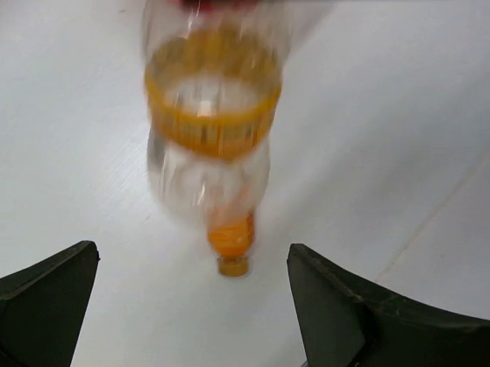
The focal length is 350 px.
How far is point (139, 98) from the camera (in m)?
0.49
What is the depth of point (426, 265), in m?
0.47
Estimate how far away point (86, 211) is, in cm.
48.8
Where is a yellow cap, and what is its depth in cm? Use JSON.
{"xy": [231, 265], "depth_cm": 44.2}
